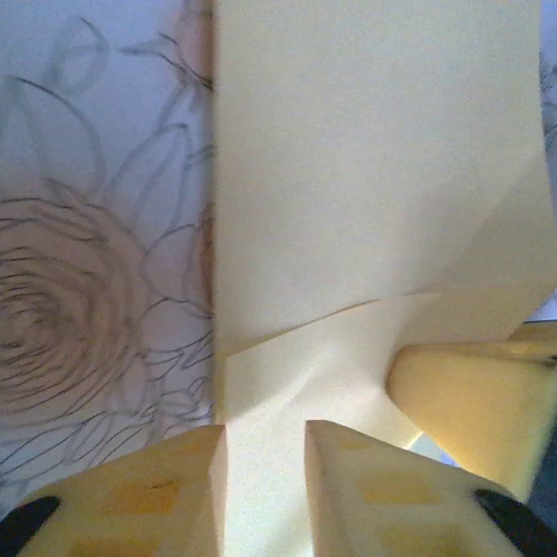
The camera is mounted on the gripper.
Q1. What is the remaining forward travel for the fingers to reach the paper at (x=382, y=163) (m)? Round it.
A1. 0.04 metres

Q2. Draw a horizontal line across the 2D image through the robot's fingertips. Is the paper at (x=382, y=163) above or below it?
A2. Above

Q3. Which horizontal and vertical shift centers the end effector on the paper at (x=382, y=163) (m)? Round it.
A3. Right by 0.03 metres, up by 0.05 metres

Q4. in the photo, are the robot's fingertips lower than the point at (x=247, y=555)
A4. No

